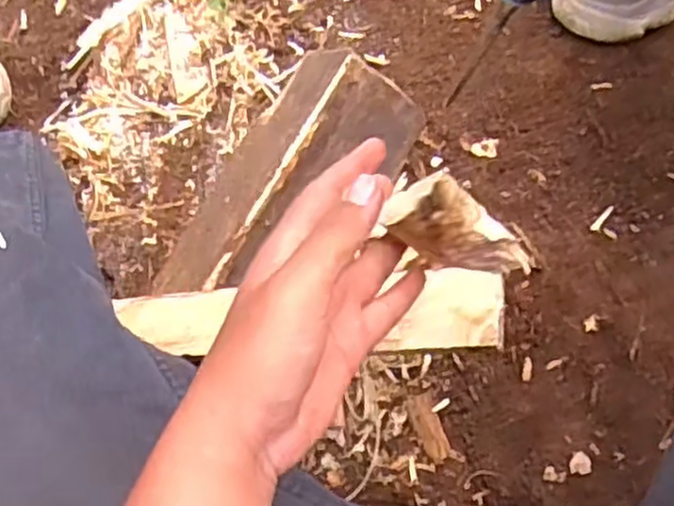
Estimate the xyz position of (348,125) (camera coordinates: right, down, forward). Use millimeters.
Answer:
(8, -96, 565)

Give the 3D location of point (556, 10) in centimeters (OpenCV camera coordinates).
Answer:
(17.8, -19.7, 62.1)

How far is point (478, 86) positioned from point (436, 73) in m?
0.038

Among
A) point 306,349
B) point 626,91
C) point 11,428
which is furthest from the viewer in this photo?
point 626,91

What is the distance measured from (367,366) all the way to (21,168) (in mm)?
346

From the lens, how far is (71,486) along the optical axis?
0.402 metres

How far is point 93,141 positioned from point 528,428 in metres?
0.457

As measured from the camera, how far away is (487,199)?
0.593 meters

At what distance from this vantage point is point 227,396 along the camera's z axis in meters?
0.302

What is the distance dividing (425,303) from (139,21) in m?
0.452

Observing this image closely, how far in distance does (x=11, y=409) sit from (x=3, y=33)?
0.572 meters

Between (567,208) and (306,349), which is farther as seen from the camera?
(567,208)

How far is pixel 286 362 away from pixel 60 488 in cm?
18.0

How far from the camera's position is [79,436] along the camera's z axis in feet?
1.372

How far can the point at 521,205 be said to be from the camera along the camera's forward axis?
1.930 feet

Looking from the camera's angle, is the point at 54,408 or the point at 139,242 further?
the point at 139,242

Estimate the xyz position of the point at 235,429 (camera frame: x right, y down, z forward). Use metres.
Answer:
(-0.041, 0.071, 0.302)

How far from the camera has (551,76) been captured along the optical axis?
2.019ft

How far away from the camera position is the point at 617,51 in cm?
60.6

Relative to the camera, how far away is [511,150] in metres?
0.603

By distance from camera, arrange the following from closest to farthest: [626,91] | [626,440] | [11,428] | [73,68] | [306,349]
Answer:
[306,349], [11,428], [626,440], [626,91], [73,68]

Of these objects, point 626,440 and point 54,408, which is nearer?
point 54,408

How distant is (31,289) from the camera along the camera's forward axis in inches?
18.74
